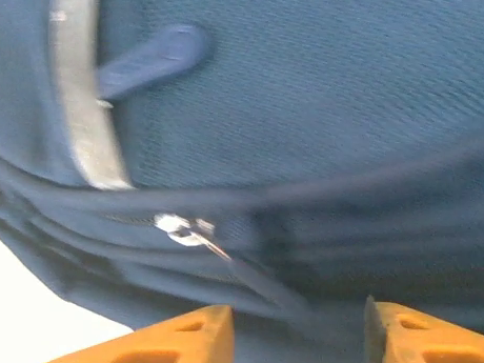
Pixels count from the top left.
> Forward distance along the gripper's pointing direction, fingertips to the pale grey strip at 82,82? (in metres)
0.032 metres
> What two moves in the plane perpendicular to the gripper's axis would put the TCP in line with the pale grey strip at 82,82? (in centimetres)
left by 5.5 centimetres, up by 4.7 centimetres
